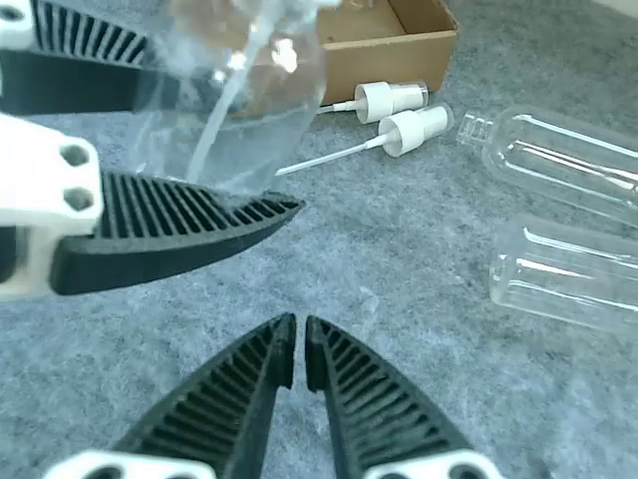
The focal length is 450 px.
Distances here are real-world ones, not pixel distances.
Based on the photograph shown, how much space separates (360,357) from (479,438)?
4.27 inches

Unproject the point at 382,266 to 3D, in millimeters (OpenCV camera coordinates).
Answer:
(26, 14, 228)

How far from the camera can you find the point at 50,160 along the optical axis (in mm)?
84

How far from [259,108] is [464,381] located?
0.150m

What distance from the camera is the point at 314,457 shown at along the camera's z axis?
0.180m

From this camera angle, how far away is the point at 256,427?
9.4 centimetres

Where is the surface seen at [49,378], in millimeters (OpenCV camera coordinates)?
(-120, 59, 192)

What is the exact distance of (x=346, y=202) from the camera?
25.0 centimetres

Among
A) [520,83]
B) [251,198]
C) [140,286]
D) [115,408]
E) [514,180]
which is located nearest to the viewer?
[251,198]

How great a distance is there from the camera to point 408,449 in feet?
0.264

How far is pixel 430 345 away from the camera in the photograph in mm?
206

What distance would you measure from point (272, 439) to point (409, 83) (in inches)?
8.53

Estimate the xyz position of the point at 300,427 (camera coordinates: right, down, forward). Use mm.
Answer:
(-12, 77, 185)

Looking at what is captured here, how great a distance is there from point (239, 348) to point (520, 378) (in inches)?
5.62

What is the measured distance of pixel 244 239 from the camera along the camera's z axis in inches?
4.72

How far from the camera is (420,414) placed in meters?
0.088

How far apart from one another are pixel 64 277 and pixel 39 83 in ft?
0.173

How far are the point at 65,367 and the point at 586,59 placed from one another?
37.8cm

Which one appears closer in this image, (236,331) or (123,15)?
(236,331)

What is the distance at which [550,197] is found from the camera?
0.842ft

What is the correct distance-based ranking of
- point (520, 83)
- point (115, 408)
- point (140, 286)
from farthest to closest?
1. point (520, 83)
2. point (140, 286)
3. point (115, 408)

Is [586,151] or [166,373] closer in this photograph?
[166,373]

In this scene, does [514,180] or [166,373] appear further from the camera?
[514,180]
